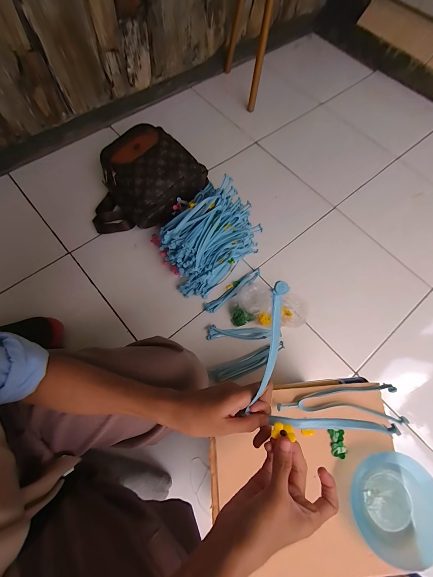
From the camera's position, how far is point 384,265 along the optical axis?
85.6 cm

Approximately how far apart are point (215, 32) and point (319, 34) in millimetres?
590

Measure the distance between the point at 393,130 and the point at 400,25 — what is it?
45.6cm

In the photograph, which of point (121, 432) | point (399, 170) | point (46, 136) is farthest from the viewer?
point (399, 170)

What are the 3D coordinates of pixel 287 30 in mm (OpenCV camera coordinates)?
(300, -1118, 1183)

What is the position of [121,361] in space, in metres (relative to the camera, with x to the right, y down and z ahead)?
(-0.139, 0.108, 0.337)

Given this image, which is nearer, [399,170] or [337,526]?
[337,526]

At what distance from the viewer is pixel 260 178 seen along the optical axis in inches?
35.25

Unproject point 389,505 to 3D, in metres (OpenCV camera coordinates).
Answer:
(0.244, 0.313, 0.339)

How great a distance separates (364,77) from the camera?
45.35 inches

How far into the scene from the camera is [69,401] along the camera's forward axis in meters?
0.286

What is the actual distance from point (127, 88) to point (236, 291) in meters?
0.801

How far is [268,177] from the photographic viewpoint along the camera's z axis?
90.7 centimetres

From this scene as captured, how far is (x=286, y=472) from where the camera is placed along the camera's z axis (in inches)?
8.90

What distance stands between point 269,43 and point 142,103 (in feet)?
2.229

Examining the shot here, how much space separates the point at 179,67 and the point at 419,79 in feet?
3.254

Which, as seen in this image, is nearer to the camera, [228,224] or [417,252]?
[228,224]

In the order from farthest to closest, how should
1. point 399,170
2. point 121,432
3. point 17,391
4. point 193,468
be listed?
point 399,170
point 193,468
point 121,432
point 17,391

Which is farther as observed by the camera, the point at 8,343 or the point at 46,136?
the point at 46,136

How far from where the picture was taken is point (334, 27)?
120.3 centimetres

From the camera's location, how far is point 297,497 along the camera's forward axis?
0.769ft

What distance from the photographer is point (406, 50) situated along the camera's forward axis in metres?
1.115

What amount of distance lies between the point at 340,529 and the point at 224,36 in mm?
1460
